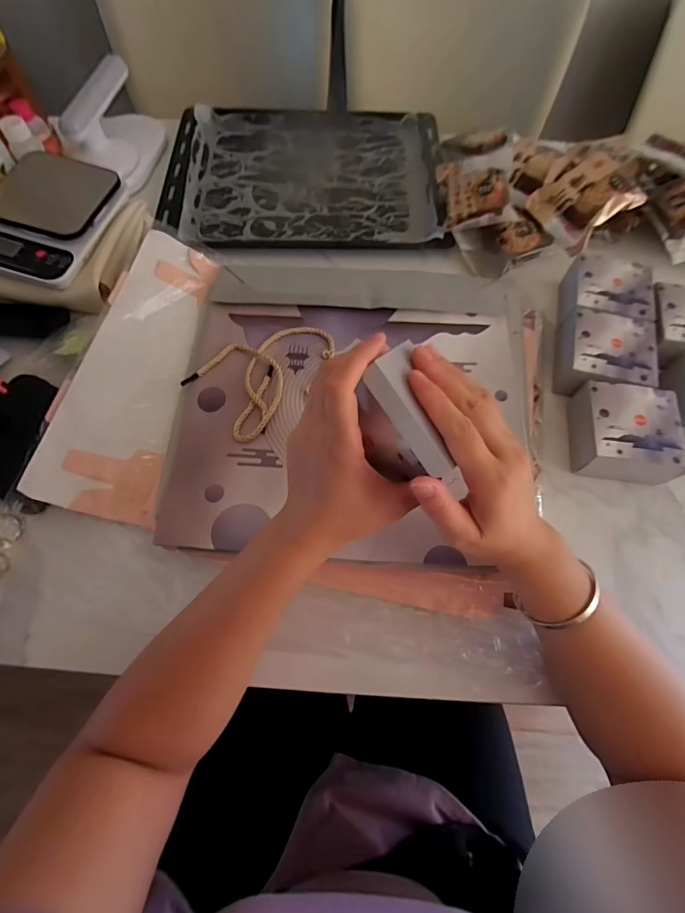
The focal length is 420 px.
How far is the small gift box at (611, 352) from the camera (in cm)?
47.2
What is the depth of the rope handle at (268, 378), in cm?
45.8
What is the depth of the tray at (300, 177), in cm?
62.0
